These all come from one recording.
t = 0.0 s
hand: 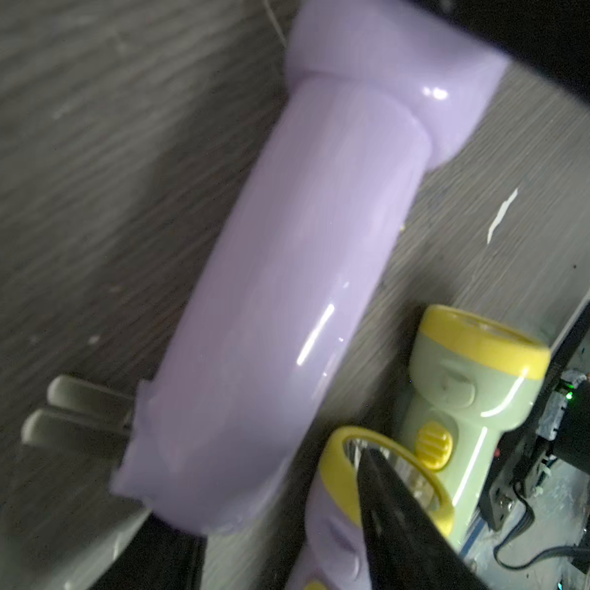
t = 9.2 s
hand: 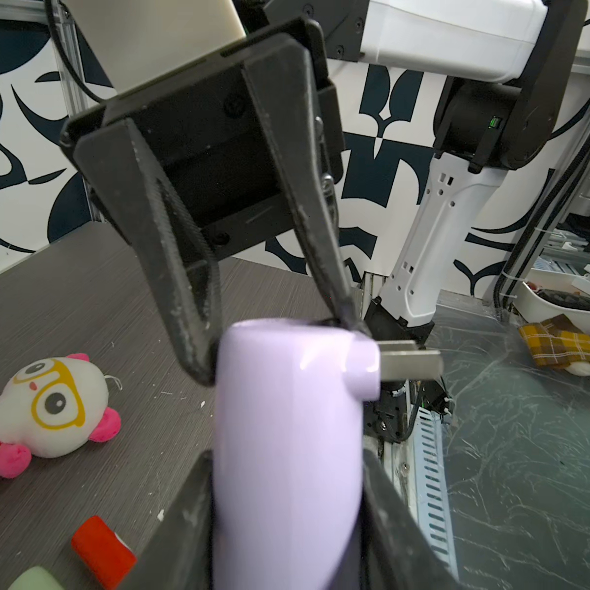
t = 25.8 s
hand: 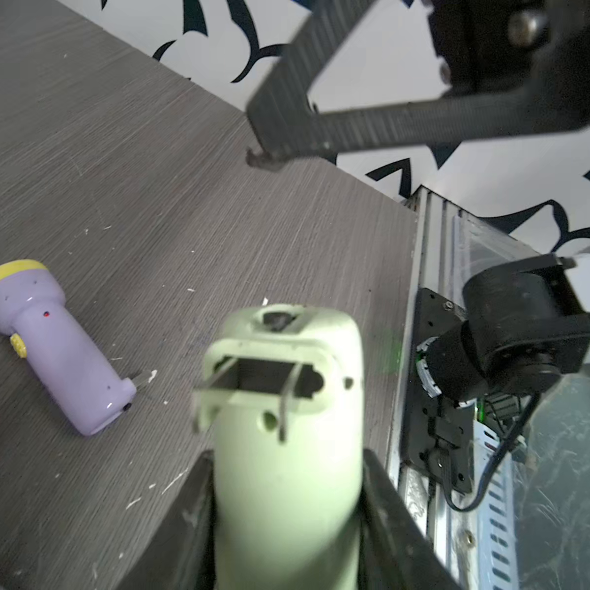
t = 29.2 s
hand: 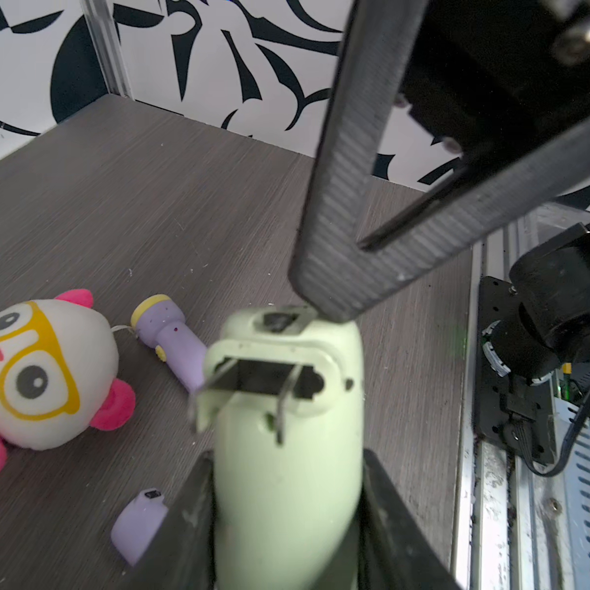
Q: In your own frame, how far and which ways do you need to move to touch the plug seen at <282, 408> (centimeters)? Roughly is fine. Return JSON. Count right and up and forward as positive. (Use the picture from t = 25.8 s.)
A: {"right_cm": 0, "up_cm": 4, "forward_cm": -2}
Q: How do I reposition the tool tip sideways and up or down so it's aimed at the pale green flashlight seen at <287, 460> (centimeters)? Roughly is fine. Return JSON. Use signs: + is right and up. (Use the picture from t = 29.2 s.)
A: {"right_cm": 0, "up_cm": 3}
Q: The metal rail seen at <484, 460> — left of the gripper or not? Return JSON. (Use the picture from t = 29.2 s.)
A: {"result": false}
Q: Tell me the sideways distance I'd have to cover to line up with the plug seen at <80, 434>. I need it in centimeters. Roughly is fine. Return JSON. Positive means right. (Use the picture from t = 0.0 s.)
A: {"right_cm": -5}
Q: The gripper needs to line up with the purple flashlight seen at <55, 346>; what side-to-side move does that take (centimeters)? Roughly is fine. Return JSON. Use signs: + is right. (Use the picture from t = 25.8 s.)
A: {"right_cm": -15}
